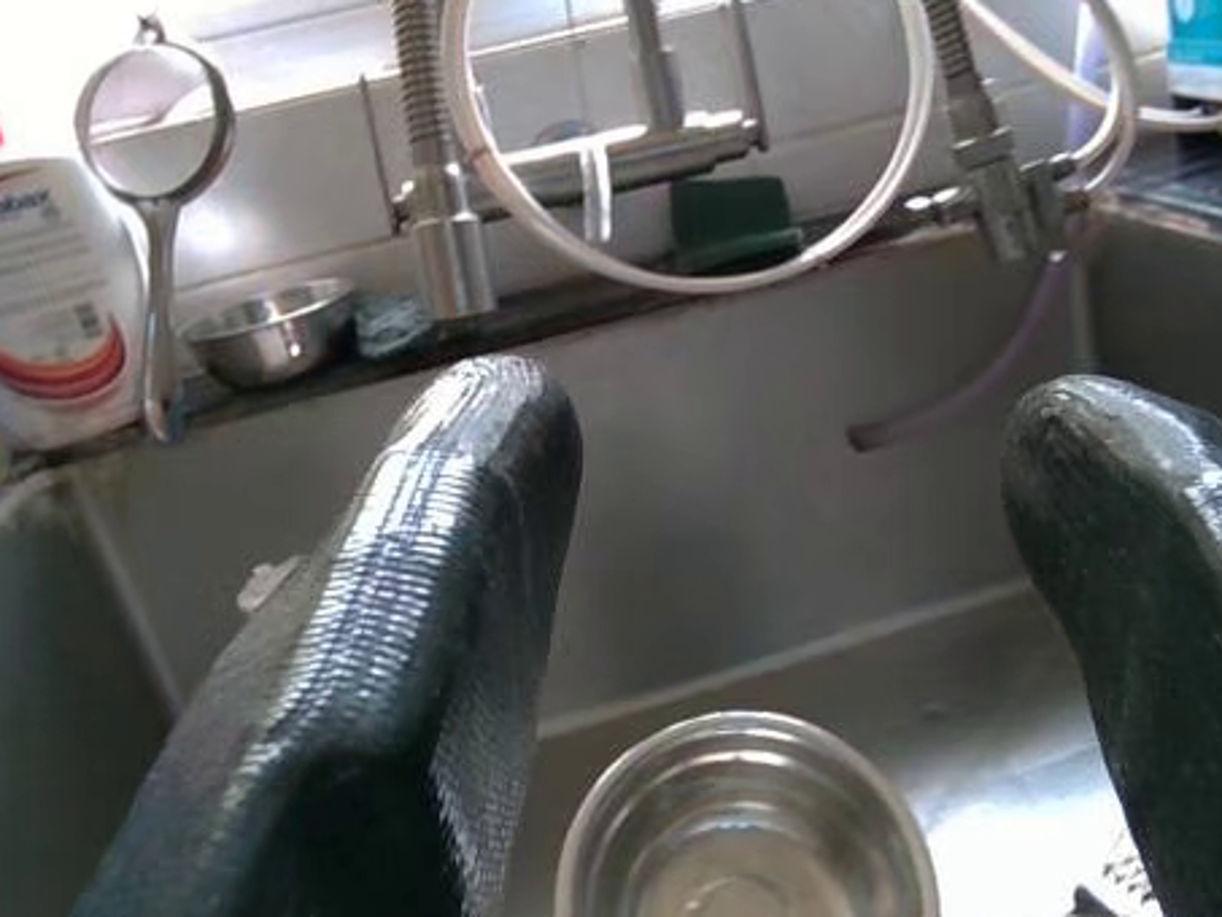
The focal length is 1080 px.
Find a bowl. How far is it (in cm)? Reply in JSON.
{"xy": [743, 888], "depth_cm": 45.4}
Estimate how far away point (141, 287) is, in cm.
51.8
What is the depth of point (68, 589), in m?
0.487
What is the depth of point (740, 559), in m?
0.595
